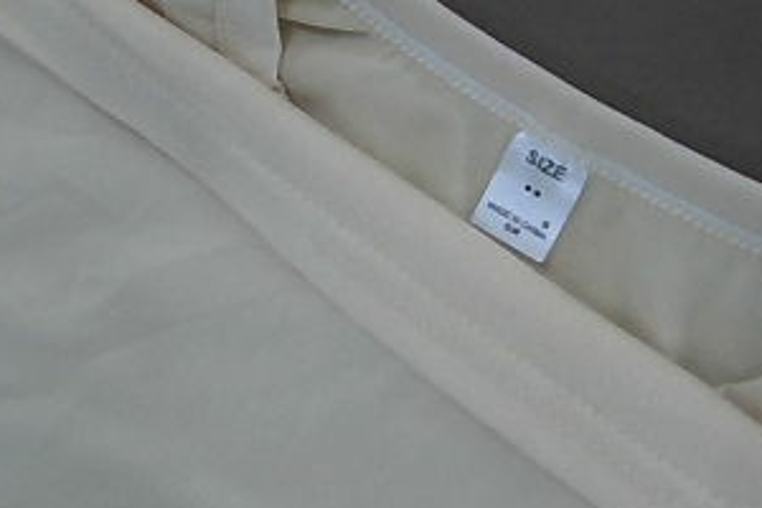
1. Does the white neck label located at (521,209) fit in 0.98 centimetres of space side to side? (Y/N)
N
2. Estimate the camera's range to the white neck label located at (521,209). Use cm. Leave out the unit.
28.5
